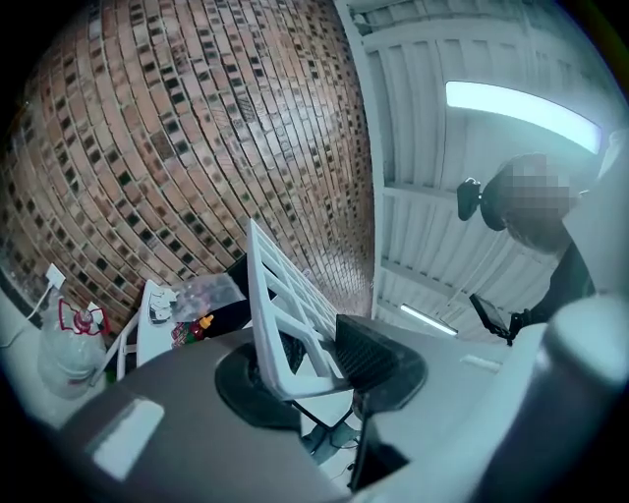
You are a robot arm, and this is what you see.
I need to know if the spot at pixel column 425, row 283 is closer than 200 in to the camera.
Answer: yes
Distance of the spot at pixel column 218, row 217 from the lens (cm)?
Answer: 55.9
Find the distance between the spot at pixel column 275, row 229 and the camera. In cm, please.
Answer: 79.2
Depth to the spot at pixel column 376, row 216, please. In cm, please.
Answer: 168.5
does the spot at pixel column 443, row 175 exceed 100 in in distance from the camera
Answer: no
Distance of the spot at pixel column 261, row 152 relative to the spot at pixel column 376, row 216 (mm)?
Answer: 1472
